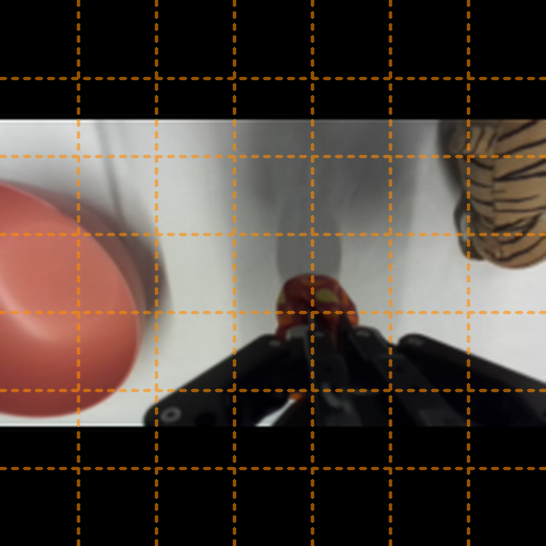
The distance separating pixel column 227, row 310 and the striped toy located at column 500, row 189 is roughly 20.4cm.
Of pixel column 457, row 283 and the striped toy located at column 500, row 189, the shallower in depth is the striped toy located at column 500, row 189.
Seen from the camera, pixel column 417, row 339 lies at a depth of 11.2cm.
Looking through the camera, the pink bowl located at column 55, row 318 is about 25.3cm away.
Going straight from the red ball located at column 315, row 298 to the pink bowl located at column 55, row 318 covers 23.4cm.
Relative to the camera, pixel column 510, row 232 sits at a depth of 18.5cm.
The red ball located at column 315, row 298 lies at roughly 15.1cm from the camera.
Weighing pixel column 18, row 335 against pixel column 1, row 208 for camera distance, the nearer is pixel column 1, row 208.
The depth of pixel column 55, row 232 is 22.6cm.
